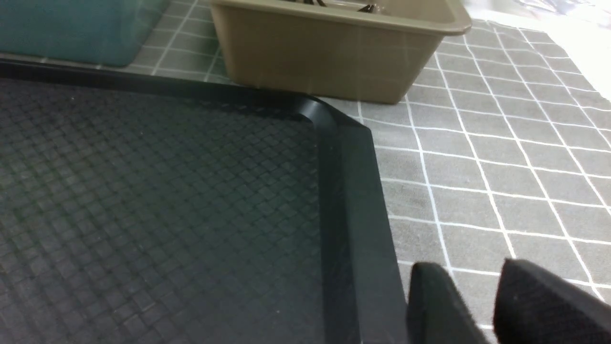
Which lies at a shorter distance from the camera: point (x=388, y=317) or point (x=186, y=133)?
Point (x=388, y=317)
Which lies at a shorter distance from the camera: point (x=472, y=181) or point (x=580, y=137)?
Point (x=472, y=181)
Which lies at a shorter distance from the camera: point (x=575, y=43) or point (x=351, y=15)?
Point (x=351, y=15)
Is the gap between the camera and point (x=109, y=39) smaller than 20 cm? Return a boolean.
False
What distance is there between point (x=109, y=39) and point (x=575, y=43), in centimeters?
56.2 cm
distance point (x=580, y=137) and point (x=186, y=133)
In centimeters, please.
35.4 cm
